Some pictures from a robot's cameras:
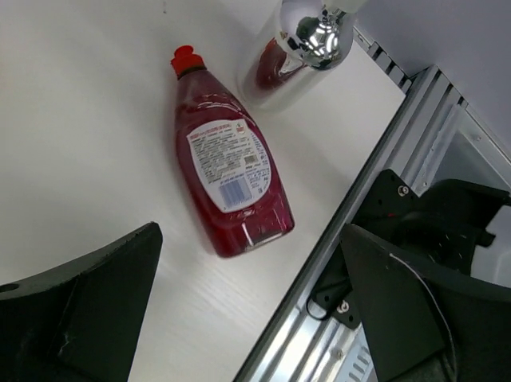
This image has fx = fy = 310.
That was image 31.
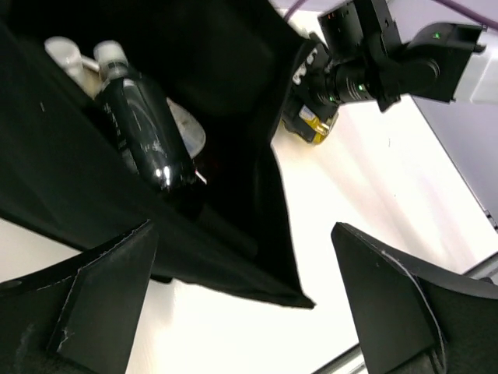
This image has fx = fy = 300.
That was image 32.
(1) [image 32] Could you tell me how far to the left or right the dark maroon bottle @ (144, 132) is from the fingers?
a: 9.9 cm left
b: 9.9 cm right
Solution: a
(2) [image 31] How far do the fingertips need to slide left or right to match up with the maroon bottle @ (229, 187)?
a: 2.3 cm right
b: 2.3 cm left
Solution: b
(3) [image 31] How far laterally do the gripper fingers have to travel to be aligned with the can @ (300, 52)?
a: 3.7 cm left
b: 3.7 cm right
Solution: b
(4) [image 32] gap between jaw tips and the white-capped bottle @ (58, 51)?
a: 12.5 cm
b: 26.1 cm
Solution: b
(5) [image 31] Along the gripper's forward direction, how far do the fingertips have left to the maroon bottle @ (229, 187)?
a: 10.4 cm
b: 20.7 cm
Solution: a
